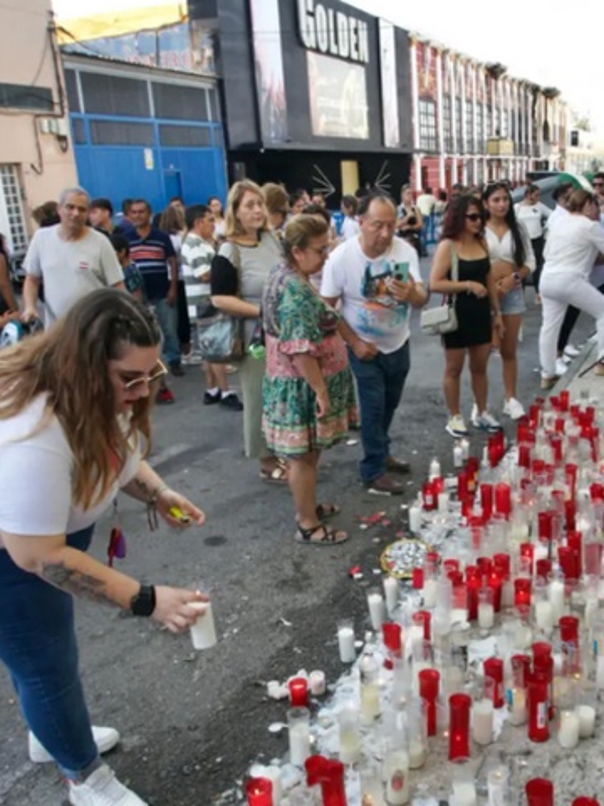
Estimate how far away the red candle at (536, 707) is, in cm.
249.6
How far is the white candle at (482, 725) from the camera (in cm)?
250.4
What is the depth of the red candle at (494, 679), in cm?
259.4
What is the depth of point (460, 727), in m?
2.426
